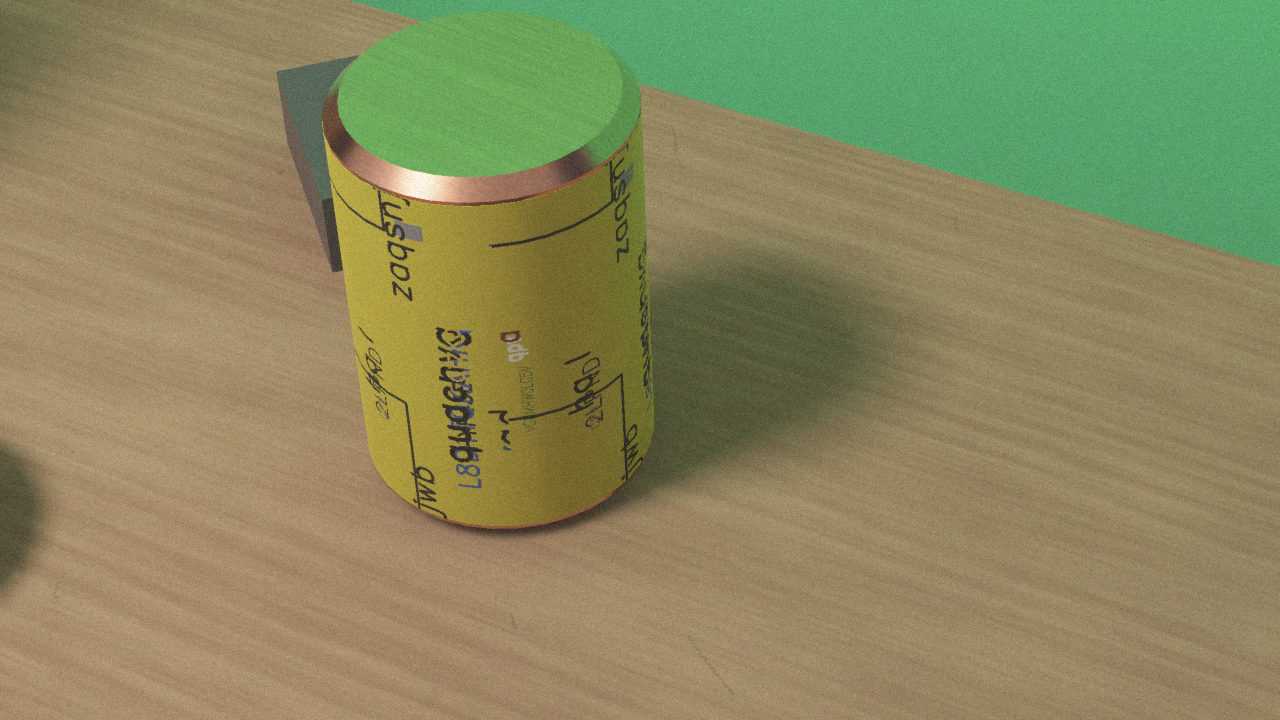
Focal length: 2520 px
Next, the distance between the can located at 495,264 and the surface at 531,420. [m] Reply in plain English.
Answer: It's about 0.049 m.
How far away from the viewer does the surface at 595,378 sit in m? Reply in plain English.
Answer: Close to 0.603 m.
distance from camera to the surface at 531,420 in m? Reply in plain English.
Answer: 0.601 m from the camera.
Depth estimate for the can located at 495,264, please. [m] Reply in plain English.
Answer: It's roughly 0.569 m from the lens.
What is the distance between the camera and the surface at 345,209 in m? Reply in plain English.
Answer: 0.581 m, roughly.
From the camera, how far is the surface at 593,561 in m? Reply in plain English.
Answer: Close to 0.620 m.
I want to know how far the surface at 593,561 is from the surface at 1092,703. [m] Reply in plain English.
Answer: Around 0.126 m.
